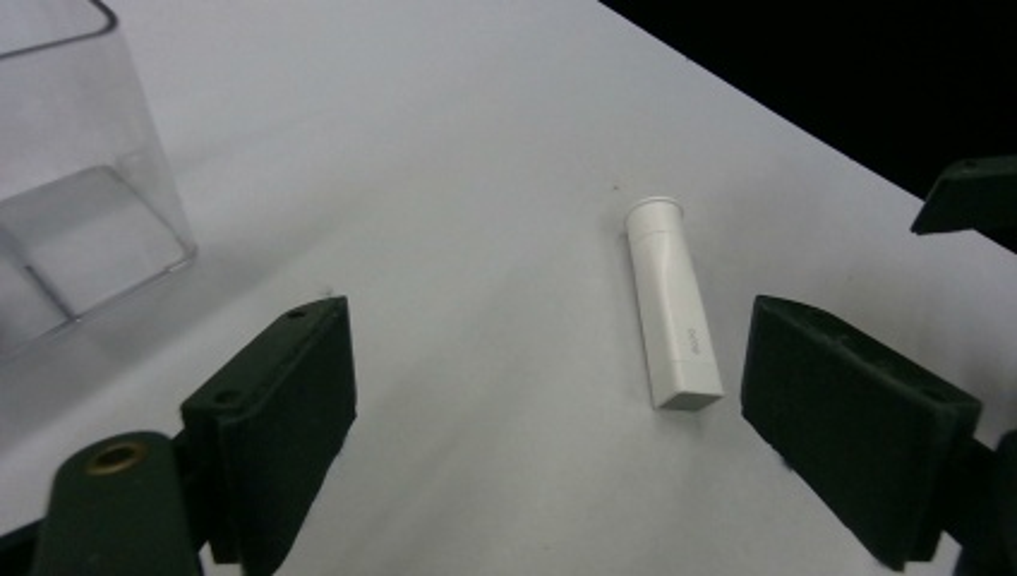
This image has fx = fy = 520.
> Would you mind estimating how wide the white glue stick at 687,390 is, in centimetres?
Around 2.2 cm
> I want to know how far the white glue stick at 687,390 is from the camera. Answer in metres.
Around 0.183 m
